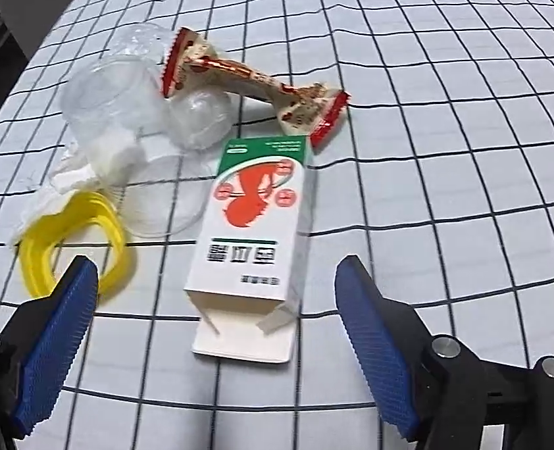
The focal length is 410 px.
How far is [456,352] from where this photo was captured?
7.9 cm

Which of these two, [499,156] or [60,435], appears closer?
[60,435]

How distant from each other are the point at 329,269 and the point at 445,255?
0.209 feet

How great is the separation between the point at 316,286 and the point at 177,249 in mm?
83

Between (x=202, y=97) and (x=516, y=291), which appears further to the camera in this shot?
(x=202, y=97)

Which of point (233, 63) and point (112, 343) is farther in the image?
point (233, 63)

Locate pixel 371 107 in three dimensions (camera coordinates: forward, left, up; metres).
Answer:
(0.270, -0.068, 0.080)

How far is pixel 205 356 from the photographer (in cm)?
19.6

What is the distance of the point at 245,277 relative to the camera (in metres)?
0.188

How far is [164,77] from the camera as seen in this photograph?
236 millimetres

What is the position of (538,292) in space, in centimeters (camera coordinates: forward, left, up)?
(18.5, -14.3, -4.1)

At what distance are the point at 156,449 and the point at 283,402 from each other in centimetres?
6.6

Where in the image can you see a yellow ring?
[76,241]

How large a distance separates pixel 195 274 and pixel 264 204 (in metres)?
0.049

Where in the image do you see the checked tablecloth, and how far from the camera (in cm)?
(478, 129), 24.7 cm

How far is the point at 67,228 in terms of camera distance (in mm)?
246

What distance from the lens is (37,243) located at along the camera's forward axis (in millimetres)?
236

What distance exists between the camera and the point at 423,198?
0.744 feet

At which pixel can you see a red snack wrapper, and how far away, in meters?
[254,89], 0.244 meters

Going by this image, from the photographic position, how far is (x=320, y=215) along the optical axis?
0.756 feet
